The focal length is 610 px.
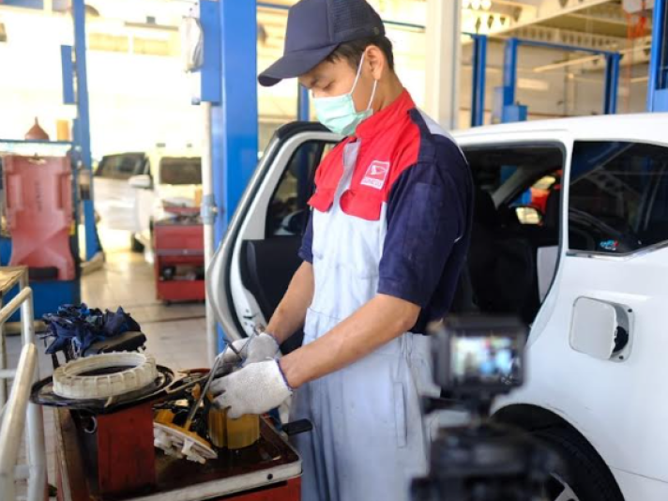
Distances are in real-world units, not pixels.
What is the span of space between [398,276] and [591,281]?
0.83 m

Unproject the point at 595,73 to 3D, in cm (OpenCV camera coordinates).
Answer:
(649, -439, 1499)

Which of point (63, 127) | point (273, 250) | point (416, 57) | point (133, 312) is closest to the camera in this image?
point (273, 250)

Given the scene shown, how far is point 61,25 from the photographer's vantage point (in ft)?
29.8

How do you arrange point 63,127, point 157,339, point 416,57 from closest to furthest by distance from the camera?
point 157,339 → point 63,127 → point 416,57

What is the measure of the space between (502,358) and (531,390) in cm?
121

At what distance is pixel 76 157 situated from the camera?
7025mm

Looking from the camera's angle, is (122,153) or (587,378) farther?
(122,153)

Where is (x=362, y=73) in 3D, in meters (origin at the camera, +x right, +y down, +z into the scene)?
(0.07, -0.45, 1.54)

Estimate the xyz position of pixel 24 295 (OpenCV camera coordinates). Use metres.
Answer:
(-1.17, 0.17, 2.33)

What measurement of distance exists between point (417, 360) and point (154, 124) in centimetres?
1315

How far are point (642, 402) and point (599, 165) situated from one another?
0.80m

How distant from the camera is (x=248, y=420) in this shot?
54.3 inches

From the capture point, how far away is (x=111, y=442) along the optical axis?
1158 mm

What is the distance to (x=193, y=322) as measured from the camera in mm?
6474

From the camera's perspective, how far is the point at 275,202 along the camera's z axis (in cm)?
318

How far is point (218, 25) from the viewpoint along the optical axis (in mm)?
3241

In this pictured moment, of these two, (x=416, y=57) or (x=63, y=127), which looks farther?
(x=416, y=57)

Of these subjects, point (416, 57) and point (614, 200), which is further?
point (416, 57)

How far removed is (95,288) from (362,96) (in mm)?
7189

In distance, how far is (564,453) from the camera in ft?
6.41

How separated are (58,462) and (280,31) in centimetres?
1023

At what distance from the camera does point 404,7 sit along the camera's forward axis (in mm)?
10354
